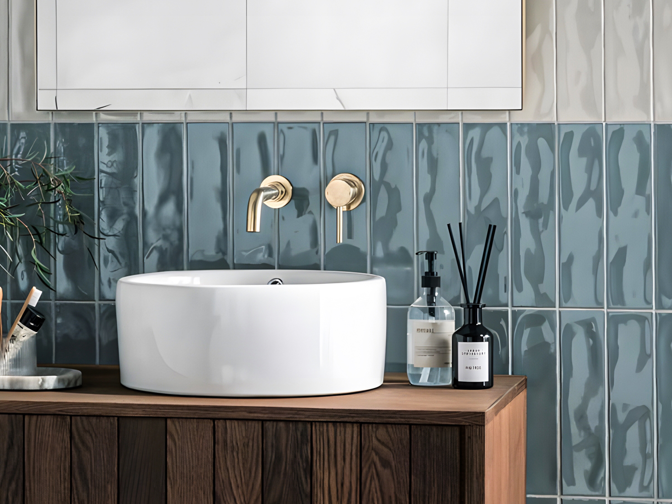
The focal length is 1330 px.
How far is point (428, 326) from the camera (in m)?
2.10
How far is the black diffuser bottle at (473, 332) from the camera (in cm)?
204.5
